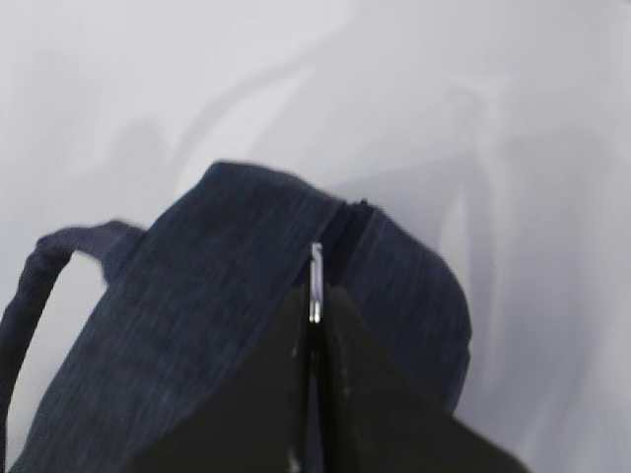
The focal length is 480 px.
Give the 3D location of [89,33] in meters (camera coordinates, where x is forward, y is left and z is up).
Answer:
(0.387, 0.181, 0.147)

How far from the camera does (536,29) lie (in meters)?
0.350

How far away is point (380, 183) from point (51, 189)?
0.799ft

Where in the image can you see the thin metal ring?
(315, 283)

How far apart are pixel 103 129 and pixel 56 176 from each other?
0.049 meters

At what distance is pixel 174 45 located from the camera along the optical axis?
0.380m

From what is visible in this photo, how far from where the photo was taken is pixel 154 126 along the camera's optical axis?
36.7 cm

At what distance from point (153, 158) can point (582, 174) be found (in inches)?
11.94

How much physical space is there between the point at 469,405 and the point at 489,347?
39mm

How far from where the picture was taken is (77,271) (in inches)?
13.76

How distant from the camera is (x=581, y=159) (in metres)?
0.332

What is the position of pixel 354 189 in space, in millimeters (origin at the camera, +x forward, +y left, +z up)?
(347, -26, 21)

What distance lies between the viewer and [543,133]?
33.8 centimetres

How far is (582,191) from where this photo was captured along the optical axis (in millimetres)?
328

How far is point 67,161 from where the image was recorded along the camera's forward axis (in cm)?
36.7
